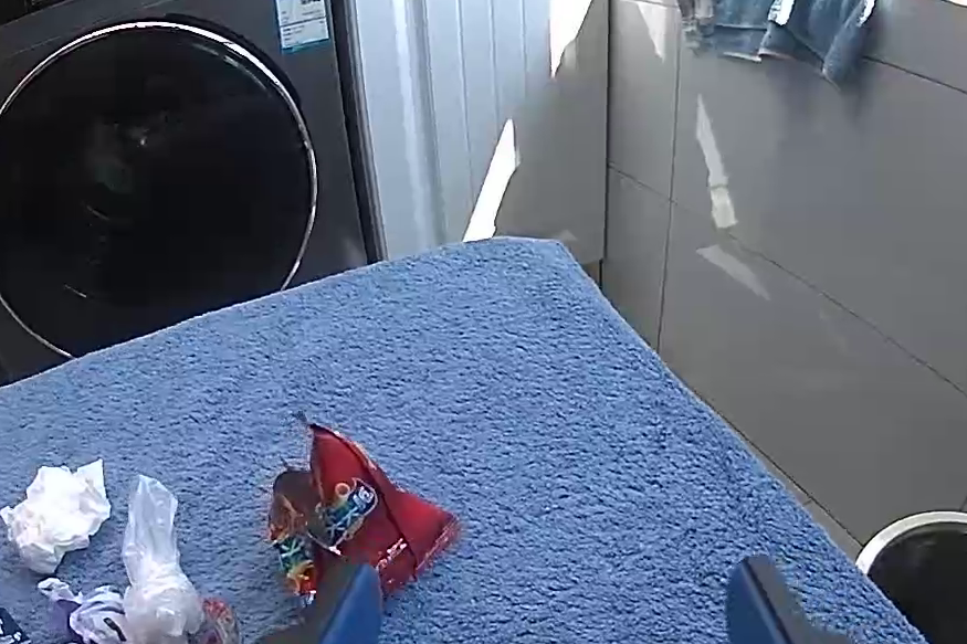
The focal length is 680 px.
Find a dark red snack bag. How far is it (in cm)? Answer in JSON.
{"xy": [376, 525], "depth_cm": 26.2}
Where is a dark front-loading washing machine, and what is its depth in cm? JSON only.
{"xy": [124, 126], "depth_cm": 65.9}
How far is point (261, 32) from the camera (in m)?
0.700
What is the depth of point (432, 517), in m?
0.292
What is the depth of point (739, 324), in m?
0.961
